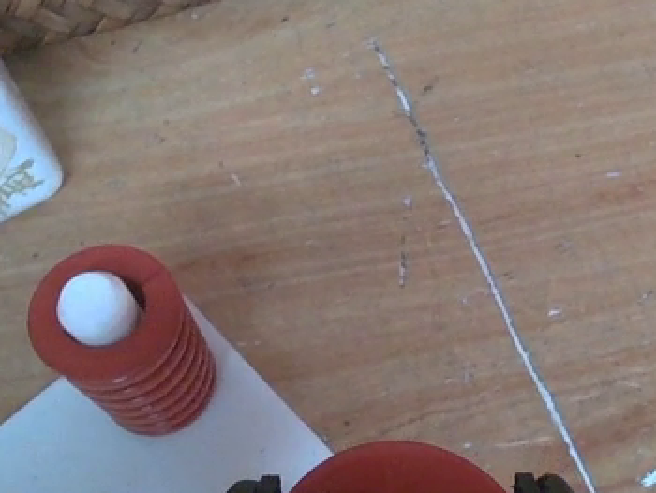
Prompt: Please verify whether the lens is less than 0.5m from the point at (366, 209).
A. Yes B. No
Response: A.

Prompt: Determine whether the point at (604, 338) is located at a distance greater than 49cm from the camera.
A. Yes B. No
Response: B.

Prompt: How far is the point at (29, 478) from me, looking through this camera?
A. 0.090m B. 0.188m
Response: B.

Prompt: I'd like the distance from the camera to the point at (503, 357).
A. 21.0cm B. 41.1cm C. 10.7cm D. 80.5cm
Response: A.

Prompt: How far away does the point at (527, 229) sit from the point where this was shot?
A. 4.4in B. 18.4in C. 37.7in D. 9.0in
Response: D.

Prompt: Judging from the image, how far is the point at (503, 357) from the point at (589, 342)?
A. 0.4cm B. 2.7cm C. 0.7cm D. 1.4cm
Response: B.

